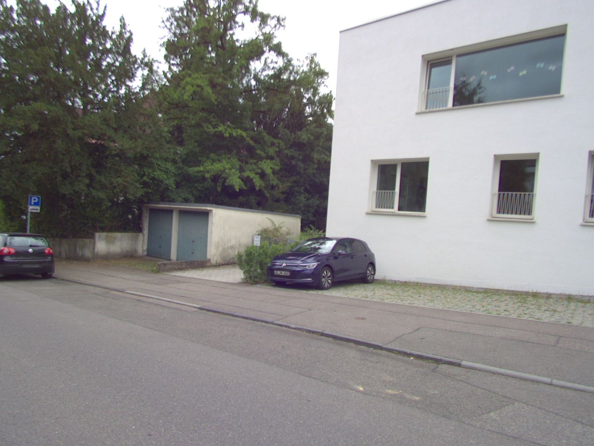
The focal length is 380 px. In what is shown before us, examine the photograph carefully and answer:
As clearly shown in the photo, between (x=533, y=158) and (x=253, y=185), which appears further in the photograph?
(x=253, y=185)

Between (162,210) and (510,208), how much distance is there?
14.2 metres

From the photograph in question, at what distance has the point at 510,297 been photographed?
10.1 metres

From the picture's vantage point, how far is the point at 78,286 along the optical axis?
33.8 ft

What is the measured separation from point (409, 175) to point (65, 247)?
2580 centimetres

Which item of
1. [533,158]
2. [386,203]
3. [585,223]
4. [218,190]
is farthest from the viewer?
[218,190]

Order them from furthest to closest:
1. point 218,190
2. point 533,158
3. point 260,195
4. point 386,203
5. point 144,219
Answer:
point 260,195 → point 218,190 → point 144,219 → point 386,203 → point 533,158

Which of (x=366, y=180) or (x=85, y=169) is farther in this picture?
(x=85, y=169)

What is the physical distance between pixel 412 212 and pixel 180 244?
10.0 meters

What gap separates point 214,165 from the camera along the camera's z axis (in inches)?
741

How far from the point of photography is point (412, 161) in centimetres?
1374

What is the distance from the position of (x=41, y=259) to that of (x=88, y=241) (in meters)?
5.55

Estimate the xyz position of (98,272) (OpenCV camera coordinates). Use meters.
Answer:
(-7.41, 1.78, 13.73)

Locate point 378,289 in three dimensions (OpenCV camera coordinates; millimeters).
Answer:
(2271, 1820, 11050)

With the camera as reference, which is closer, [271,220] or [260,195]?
[271,220]

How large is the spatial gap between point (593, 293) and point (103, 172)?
17963 millimetres

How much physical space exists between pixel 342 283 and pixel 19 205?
21485 mm

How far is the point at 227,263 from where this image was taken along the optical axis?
646 inches

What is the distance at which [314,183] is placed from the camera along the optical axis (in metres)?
29.8

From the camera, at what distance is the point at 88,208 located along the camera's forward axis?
17.1m

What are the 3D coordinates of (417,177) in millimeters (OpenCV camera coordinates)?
(9735, -3559, 32212)

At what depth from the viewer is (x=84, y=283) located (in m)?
10.8

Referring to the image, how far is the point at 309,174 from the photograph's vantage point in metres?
24.9
